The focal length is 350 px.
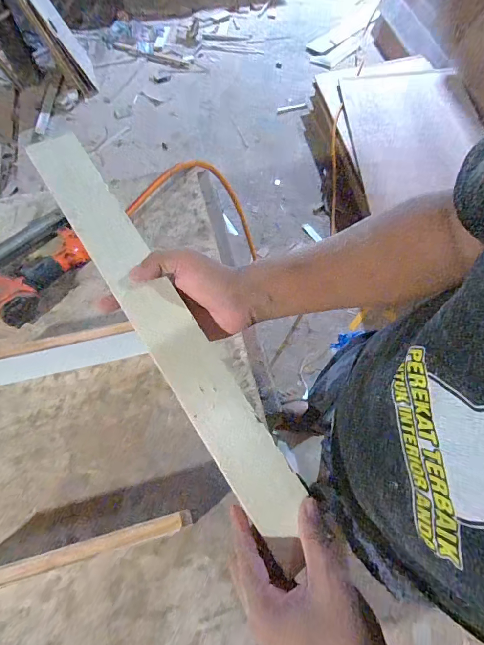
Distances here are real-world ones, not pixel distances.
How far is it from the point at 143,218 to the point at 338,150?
61.65 inches

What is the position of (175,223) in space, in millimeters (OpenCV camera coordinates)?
(-131, -194, 696)

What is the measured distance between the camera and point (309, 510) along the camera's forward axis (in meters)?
0.317

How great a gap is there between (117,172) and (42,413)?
1.682 meters

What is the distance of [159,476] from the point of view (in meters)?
0.499

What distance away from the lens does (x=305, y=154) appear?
2.067 meters

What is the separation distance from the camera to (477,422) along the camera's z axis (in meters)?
0.208

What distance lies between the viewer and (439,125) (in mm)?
1636

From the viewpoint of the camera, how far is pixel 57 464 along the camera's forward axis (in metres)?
0.499

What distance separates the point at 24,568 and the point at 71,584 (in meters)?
0.088

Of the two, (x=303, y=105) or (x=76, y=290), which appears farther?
(x=303, y=105)

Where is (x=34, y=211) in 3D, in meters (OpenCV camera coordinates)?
(-0.420, -0.225, 0.717)

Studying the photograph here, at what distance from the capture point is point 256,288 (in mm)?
367

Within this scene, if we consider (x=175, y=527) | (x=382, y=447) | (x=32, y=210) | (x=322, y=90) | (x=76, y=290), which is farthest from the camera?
(x=322, y=90)

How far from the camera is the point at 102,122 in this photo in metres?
2.046

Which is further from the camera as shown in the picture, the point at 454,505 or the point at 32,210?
the point at 32,210

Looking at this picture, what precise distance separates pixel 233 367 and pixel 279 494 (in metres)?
0.269

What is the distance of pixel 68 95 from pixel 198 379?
231.6 centimetres

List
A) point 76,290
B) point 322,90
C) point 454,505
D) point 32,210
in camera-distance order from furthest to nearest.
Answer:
point 322,90, point 32,210, point 76,290, point 454,505

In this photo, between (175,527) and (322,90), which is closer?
(175,527)

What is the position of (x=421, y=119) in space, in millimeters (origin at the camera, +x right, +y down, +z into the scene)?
(854, -964, 1687)

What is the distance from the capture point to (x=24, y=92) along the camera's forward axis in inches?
82.33

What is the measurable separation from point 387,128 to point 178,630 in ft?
6.764
